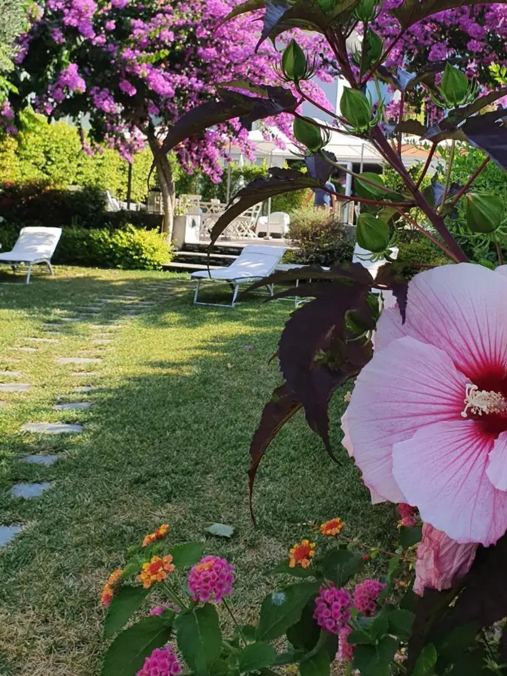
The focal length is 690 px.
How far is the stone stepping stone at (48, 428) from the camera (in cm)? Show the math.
Edges: (21, 427), (82, 429)
Actual size ≈ 36.1 cm
Size in the image = √((82 - 21)² + (429 - 427)²) = 61 px
Depth = focal length × actual size / size in the image = 690 × 36.1 / 61 = 408.3 cm
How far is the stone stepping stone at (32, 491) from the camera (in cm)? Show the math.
Edges: (10, 489), (48, 488)
Actual size ≈ 17.9 cm
Size in the image = √((48 - 10)² + (489 - 488)²) = 38 px
Depth = focal length × actual size / size in the image = 690 × 17.9 / 38 = 325.0 cm
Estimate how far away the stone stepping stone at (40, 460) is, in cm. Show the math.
Edges: (23, 459), (56, 460)
Actual size ≈ 17.5 cm
Size in the image = √((56 - 23)² + (460 - 459)²) = 33 px
Depth = focal length × actual size / size in the image = 690 × 17.5 / 33 = 365.9 cm
